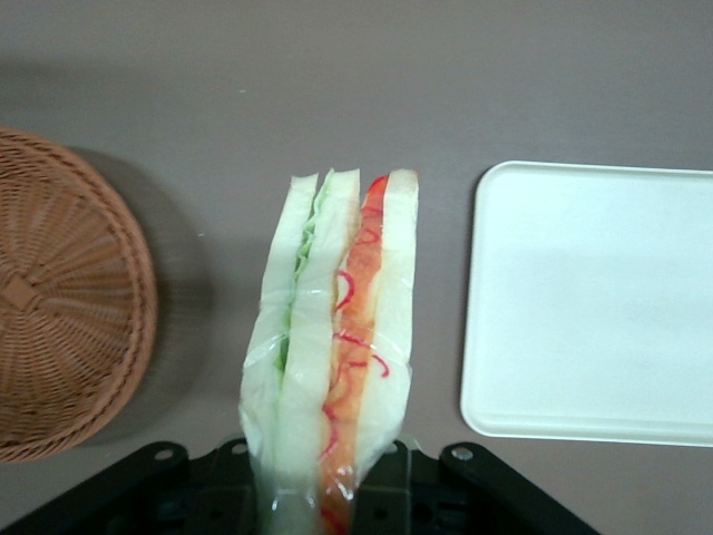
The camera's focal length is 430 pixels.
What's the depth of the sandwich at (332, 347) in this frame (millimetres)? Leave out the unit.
123
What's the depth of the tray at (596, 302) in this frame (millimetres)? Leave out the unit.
418
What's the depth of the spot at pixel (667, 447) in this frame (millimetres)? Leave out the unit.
430
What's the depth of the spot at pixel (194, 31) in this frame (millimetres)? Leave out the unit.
402
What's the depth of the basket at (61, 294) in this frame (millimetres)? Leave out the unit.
405
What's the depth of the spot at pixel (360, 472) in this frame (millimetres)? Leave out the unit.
106
